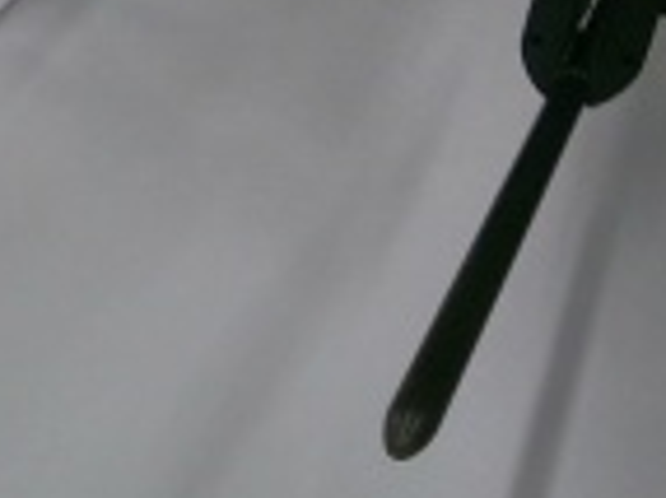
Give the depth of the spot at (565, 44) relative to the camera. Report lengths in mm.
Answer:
Its depth is about 211 millimeters.
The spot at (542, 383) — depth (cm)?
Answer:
Maybe 24.3 centimeters.
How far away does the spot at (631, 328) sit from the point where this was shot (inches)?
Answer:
The depth is 10.0 inches.
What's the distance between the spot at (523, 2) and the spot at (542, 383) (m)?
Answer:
It comes to 0.143 meters.
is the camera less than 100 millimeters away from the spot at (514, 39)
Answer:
No
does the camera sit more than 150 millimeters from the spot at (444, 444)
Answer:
Yes
